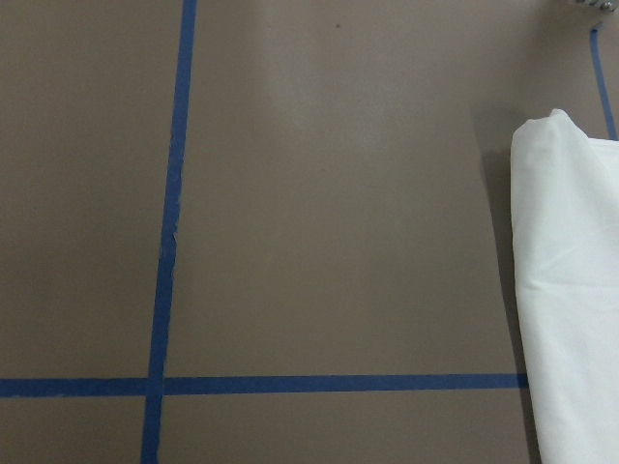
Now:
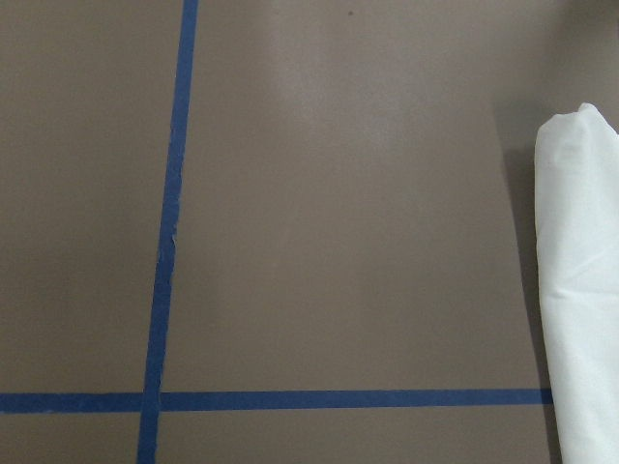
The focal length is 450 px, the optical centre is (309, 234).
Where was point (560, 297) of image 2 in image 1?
[534, 288]
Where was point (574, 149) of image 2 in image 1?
[545, 151]
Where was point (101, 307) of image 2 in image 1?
[108, 299]
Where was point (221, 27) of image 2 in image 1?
[217, 39]
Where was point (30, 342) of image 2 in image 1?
[42, 332]
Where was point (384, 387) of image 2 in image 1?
[371, 372]
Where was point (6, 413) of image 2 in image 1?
[20, 397]
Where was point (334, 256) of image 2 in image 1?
[324, 252]
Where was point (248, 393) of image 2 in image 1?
[245, 378]
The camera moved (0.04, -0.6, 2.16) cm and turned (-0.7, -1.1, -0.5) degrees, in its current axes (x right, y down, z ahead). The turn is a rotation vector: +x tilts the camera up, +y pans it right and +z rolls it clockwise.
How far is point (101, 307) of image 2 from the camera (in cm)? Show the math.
In image 1: (108, 299)
Lens distortion: small
Corrected for the turn = (108, 299) rotated by (0.7, 1.1, 0.5) degrees = (118, 291)
Disparity in x = 118 - 101 = 17 px
Pixels from centre = 118 - 309 = -191 px
Depth = (focal length · move right - pixels from centre · move ahead) / disparity = (450 · 0.04 - (-191) · 2.16) / 17 = (18 - (-412.56)) / 17 = 430.56 / 17 = 25.3 cm
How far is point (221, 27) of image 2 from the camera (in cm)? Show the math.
In image 1: (217, 39)
Lens distortion: small
Corrected for the turn = (217, 39) rotated by (0.7, 1.1, 0.5) degrees = (227, 32)
Disparity in x = 227 - 221 = 6 px, too small to triangulate
Depth by eye ≈ 31.4 cm
